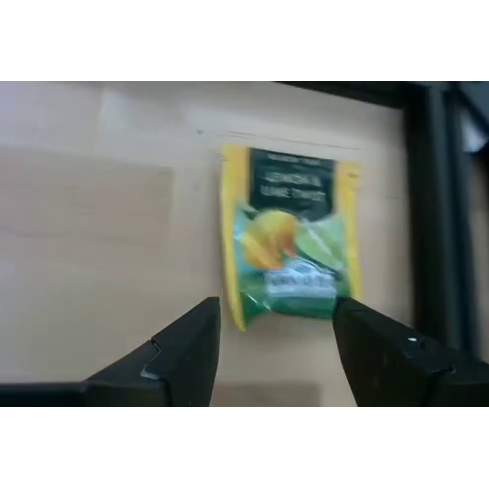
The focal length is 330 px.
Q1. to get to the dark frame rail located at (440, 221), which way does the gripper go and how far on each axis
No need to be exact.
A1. Looks like 3 inches right, 1 inch up and 2 inches forward.

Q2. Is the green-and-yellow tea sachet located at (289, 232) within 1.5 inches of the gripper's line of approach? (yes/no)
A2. Yes.

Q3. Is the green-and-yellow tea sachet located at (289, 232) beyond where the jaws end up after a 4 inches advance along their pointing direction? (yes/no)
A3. No.

